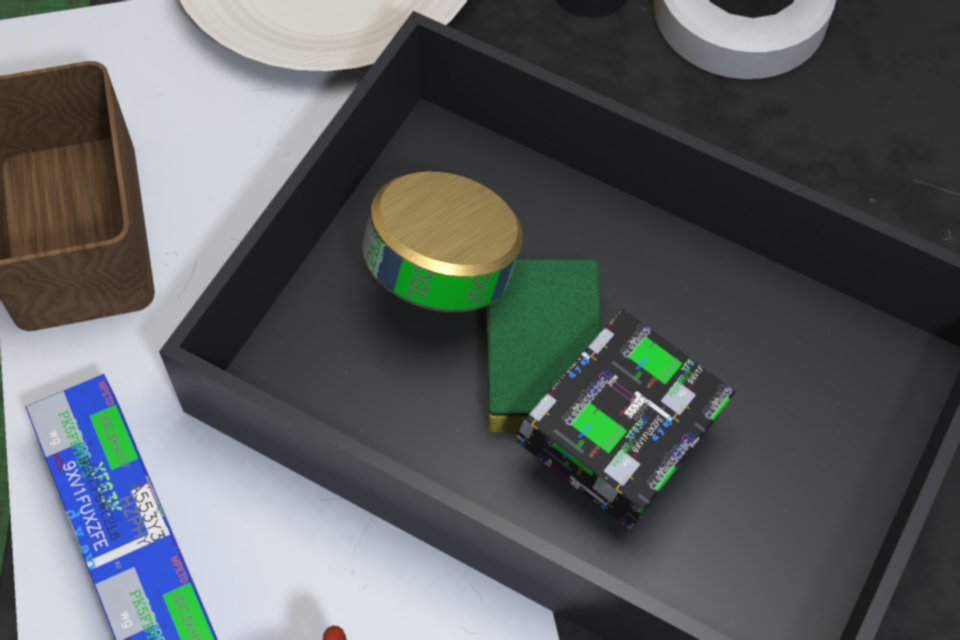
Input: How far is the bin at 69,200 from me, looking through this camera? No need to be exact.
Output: In this image, the depth of the bin at 69,200 is roughly 88 centimetres.
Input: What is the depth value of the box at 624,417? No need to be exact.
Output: The camera is separated from the box at 624,417 by 76 centimetres.
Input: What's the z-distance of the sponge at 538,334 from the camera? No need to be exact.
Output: The z-distance from the camera to the sponge at 538,334 is 81 centimetres.
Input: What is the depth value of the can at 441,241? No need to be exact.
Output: The camera sees the can at 441,241 at a depth of 78 centimetres.
